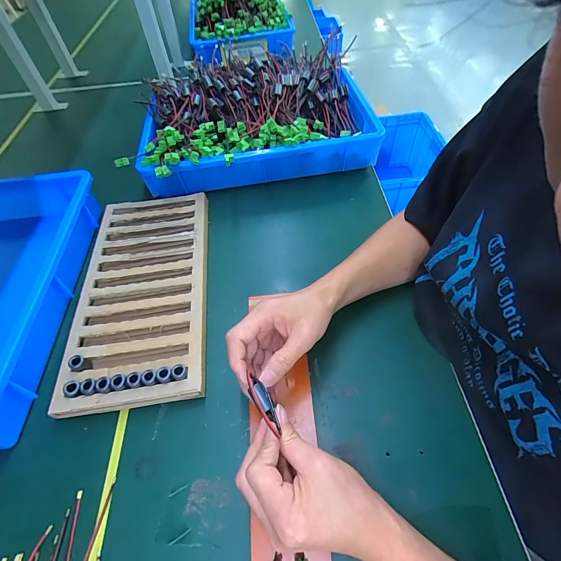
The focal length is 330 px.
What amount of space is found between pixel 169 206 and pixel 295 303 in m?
0.331

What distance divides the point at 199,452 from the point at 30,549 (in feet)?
0.564

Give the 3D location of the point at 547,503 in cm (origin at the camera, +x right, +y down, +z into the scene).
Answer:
(23.0, 19.2, 28.5)

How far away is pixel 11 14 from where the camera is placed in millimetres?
1678

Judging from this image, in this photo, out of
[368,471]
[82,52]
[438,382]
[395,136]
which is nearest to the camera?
[368,471]

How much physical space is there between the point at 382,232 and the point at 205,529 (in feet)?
1.273

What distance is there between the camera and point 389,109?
7.706 ft

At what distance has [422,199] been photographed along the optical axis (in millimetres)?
423

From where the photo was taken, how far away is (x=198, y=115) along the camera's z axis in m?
0.607

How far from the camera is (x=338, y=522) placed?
0.821ft

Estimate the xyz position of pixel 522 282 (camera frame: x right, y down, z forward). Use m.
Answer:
(0.185, 0.001, 0.254)

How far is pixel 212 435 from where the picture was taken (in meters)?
0.372

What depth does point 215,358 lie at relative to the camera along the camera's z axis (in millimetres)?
416

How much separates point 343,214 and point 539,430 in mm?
391

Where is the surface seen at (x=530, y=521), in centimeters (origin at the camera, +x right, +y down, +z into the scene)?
(22.7, 21.9, 30.1)

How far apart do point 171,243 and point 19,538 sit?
375mm

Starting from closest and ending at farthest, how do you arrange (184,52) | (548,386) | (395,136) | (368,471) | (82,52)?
(548,386) → (368,471) → (184,52) → (82,52) → (395,136)

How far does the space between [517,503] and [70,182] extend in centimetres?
71.4

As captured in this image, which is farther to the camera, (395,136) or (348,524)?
(395,136)

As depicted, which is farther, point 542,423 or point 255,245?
point 255,245

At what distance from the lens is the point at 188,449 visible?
0.365m

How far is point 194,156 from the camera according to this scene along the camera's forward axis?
1.735ft

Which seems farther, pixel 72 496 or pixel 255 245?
pixel 255 245
